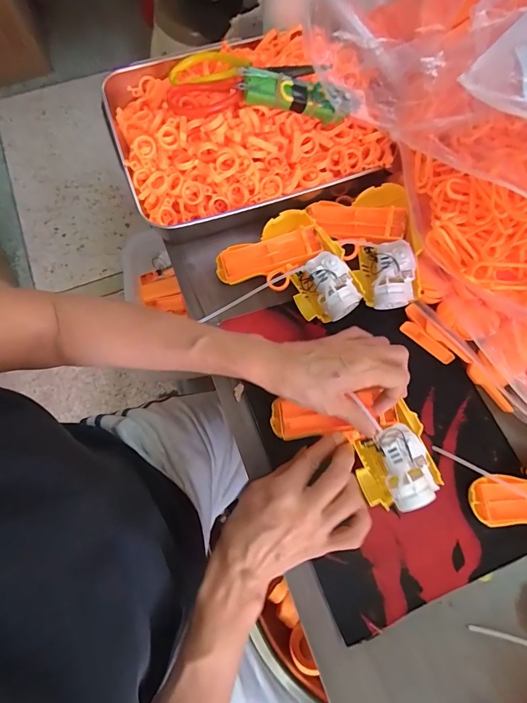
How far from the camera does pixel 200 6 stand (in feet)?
2.653

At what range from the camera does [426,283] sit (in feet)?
1.299

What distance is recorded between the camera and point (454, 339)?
39.5cm

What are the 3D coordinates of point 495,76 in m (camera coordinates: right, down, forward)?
(0.184, -0.219, 0.291)

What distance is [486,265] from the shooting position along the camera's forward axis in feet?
1.083

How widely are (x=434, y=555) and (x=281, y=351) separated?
24.2 centimetres

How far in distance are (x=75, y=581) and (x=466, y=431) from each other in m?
0.364

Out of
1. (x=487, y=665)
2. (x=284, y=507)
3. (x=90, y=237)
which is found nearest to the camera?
(x=284, y=507)

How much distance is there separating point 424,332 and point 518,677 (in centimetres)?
31.8

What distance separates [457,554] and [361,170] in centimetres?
40.6

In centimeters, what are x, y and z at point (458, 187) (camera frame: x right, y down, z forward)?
(18.0, -15.2, 33.9)

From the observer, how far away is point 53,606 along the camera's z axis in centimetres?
18.8

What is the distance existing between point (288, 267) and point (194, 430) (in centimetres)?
25.4

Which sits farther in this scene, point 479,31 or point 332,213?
point 332,213

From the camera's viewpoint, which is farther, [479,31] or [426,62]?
[426,62]

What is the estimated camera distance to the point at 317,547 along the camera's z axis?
0.296 metres

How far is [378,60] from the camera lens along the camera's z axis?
1.273 ft

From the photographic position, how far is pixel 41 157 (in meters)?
1.333

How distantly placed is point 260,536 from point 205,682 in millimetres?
106

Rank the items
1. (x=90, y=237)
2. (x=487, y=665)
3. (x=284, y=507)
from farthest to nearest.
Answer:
1. (x=90, y=237)
2. (x=487, y=665)
3. (x=284, y=507)

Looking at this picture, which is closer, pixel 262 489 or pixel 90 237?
pixel 262 489

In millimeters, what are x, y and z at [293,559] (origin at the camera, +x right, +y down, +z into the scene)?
(24, 169, 298)

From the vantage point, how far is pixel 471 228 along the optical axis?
1.094 feet
